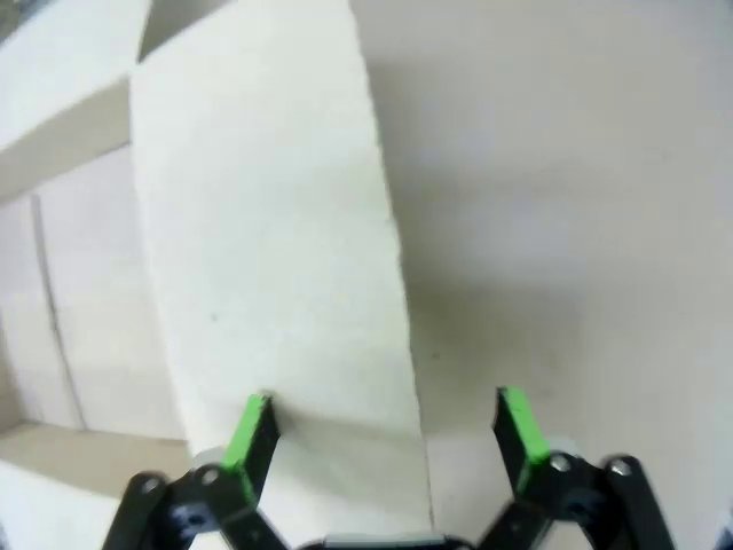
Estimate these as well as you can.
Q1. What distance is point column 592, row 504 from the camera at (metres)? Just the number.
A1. 0.093

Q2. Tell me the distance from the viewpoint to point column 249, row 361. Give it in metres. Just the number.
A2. 0.161

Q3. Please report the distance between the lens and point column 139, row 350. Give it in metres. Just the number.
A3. 0.299

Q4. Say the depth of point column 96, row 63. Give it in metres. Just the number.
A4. 0.174

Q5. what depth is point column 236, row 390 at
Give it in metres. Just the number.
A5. 0.166

